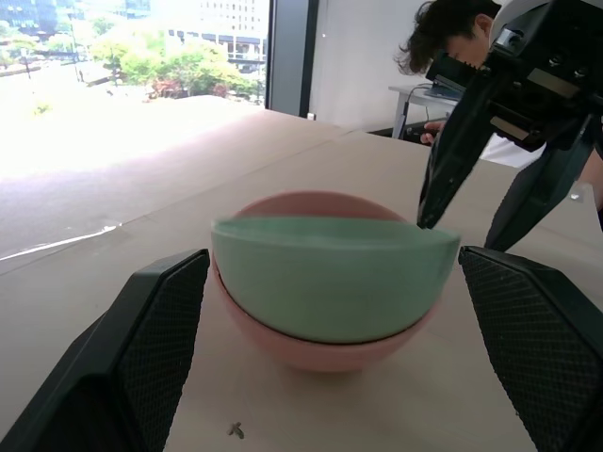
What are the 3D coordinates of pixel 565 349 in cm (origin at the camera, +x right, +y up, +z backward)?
(4.5, -2.1, -6.3)

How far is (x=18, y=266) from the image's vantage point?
0.916 feet

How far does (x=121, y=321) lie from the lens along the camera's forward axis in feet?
0.211

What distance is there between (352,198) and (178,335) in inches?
6.31

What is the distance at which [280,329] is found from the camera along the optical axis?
0.163 m

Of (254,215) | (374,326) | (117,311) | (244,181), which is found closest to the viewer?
(117,311)

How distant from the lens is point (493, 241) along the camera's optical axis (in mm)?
166

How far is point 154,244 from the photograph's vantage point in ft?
1.034

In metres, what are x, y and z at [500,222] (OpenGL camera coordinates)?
(0.091, 0.002, -0.169)

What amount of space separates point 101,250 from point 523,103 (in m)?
0.308

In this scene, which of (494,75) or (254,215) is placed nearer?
(494,75)

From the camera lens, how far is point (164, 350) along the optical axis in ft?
0.231

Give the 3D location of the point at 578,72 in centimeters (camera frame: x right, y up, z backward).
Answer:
(11.4, 6.4, -15.1)

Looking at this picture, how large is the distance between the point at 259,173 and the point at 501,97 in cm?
35.2

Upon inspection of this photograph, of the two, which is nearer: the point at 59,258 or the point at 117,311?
the point at 117,311

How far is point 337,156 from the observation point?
0.570 metres

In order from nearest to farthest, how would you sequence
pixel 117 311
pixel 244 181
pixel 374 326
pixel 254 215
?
1. pixel 117 311
2. pixel 374 326
3. pixel 254 215
4. pixel 244 181

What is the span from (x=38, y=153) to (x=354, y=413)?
0.535 metres

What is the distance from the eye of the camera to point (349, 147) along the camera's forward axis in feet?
2.018

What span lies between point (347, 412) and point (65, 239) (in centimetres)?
27.4

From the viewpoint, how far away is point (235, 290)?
0.561ft

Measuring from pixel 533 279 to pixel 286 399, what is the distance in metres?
0.149
